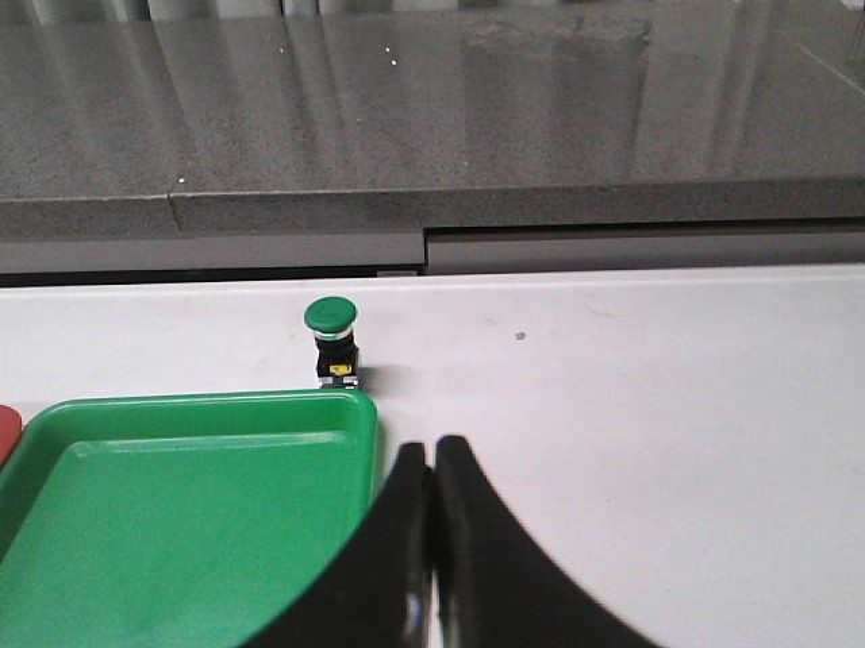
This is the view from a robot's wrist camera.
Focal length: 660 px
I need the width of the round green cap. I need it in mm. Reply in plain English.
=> 37 millimeters
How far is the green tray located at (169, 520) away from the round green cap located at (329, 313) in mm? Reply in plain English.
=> 171 millimeters
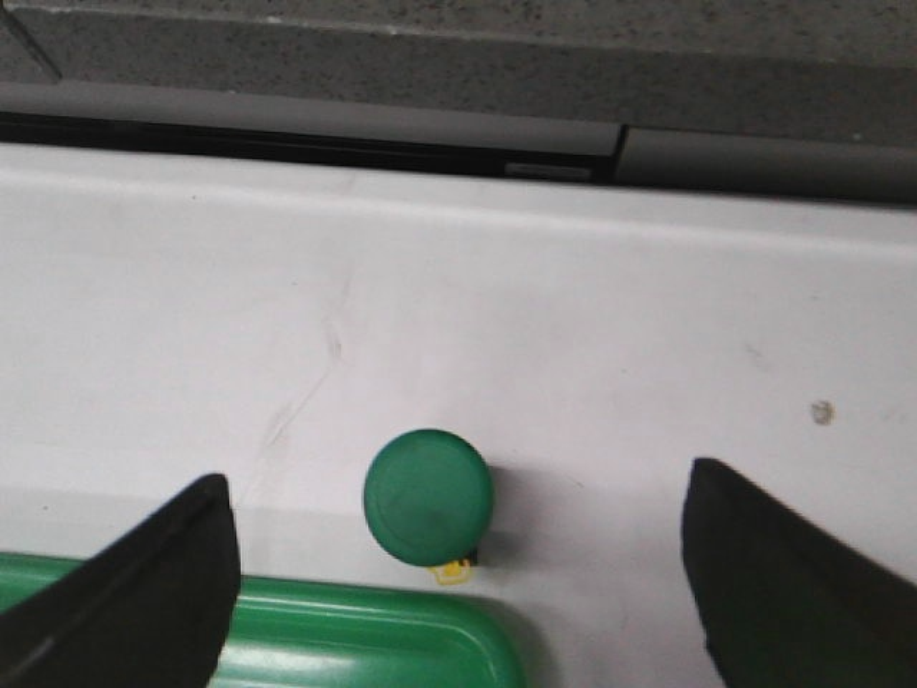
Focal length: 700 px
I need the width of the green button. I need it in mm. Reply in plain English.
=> 37 millimeters
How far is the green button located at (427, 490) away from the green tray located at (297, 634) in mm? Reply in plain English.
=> 97 millimeters
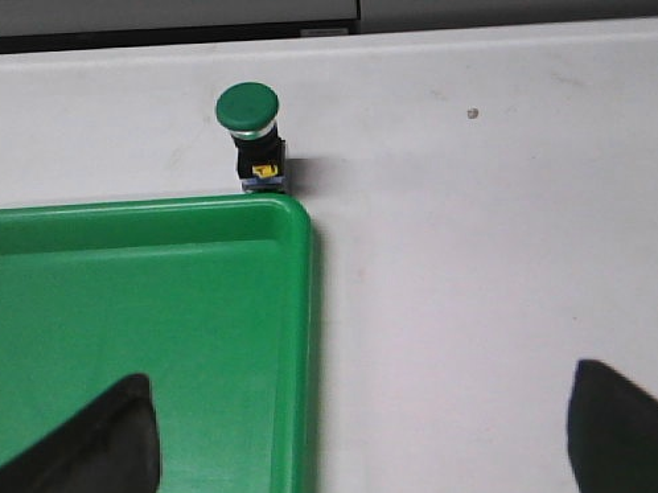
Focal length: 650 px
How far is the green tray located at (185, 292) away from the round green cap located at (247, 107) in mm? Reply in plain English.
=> 121 millimeters
